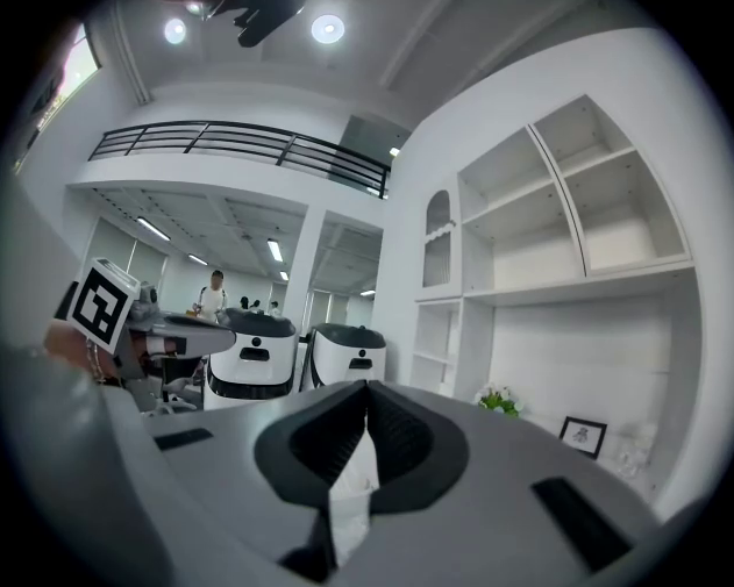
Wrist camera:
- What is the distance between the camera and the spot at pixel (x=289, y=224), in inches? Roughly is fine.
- 110 in
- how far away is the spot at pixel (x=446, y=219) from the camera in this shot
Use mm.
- 753 mm
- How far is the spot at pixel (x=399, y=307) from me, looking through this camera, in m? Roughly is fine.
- 1.49 m
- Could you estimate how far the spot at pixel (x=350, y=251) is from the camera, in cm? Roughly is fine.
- 359 cm
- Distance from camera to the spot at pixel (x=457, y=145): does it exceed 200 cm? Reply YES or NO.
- NO
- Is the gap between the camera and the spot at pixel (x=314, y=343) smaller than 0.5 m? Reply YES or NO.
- NO
